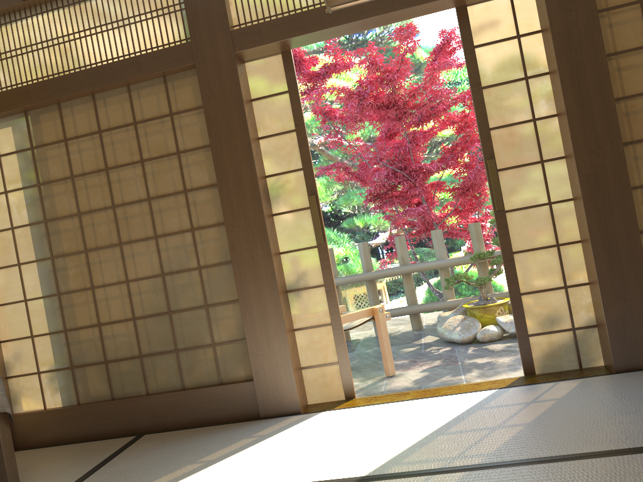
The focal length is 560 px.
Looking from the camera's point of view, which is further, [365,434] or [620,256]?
[620,256]

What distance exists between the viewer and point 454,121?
6704 mm

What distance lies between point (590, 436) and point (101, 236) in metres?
3.03

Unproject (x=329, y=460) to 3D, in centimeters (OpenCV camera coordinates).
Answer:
(4, 100, 255)

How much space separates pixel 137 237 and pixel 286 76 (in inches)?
55.7

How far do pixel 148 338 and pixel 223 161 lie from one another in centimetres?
126

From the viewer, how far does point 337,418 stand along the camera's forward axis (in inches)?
123

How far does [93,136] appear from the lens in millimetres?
3665

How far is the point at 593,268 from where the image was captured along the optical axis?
308cm

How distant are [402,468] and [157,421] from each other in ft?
6.22

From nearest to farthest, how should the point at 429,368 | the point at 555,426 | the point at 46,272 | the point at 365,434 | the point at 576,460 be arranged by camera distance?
1. the point at 576,460
2. the point at 555,426
3. the point at 365,434
4. the point at 46,272
5. the point at 429,368

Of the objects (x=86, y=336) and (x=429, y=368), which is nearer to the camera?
(x=86, y=336)

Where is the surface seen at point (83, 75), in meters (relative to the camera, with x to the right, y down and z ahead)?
(-1.52, -1.06, 3.57)

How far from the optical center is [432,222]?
6.43 m

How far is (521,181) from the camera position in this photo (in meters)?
3.30

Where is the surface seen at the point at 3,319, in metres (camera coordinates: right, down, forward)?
(-2.18, 0.54, 3.83)

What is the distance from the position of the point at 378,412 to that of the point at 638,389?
131 centimetres

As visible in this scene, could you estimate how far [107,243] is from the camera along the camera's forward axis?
3.67m

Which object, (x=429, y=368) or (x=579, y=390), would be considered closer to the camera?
(x=579, y=390)

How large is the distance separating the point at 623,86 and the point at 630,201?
642 millimetres

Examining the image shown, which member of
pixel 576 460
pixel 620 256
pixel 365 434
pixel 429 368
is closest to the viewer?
pixel 576 460

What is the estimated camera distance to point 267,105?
356 centimetres

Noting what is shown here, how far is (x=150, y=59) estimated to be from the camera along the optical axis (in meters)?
3.48
